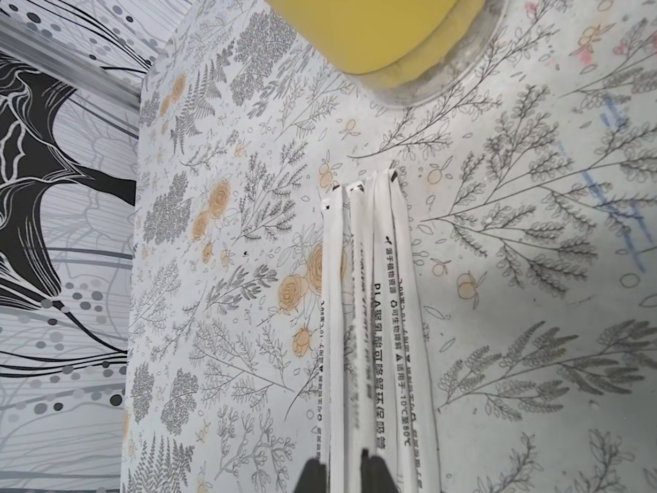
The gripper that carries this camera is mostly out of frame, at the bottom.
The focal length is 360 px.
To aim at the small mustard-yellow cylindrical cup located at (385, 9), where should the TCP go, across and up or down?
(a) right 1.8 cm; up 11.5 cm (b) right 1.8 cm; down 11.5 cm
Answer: a
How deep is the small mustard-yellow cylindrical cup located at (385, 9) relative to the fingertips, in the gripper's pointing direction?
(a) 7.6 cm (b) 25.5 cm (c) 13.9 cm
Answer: c
